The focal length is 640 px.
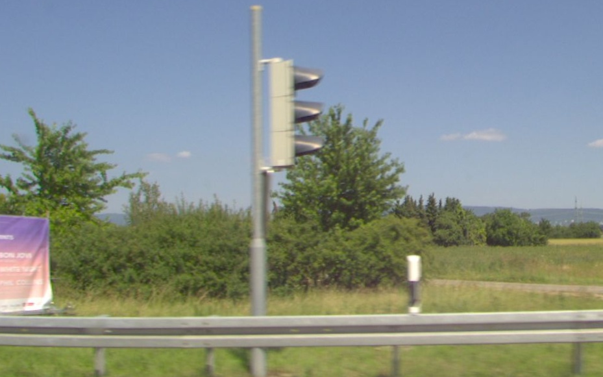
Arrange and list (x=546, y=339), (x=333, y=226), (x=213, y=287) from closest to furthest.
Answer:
(x=546, y=339) → (x=213, y=287) → (x=333, y=226)

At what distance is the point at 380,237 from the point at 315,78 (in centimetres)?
1279

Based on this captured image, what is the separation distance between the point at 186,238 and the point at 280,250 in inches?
122

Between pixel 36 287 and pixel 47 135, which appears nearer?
pixel 36 287

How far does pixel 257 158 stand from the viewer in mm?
7322

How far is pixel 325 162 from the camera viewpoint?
23.0 m

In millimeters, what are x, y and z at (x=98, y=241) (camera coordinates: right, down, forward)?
(-6086, 1598, 20895)

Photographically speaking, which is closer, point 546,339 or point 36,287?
point 546,339

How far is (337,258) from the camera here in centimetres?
1974

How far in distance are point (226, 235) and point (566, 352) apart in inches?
527

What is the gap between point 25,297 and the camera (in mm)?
13000

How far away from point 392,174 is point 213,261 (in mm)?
6443

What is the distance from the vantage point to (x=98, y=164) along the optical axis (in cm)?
2360

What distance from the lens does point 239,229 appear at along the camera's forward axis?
20.7 meters

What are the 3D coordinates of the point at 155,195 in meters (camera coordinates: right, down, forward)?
(-6.98, 0.38, 33.19)

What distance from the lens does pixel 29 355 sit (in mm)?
9008

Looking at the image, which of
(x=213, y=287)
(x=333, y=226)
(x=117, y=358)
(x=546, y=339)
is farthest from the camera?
(x=333, y=226)

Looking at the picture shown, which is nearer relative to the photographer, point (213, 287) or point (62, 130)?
point (213, 287)

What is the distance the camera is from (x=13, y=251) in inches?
508

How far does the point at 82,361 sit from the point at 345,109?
14420 millimetres

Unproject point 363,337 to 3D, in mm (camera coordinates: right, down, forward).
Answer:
(620, 1434, 6292)

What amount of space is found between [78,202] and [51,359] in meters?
14.8

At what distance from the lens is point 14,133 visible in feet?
77.7
